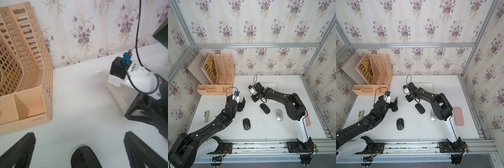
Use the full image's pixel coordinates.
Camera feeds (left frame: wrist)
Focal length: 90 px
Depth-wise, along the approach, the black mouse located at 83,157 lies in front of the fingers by 2.1 in.
